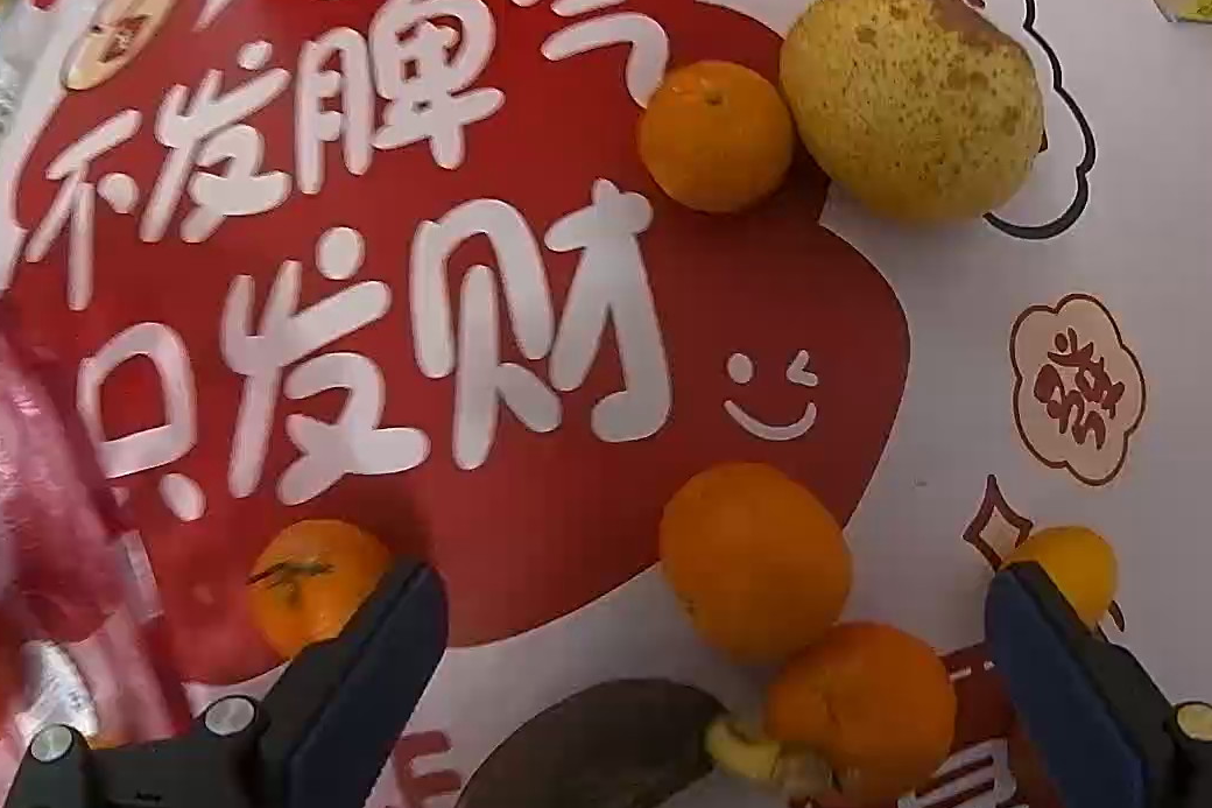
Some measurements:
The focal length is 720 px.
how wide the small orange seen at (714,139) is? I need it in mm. 40
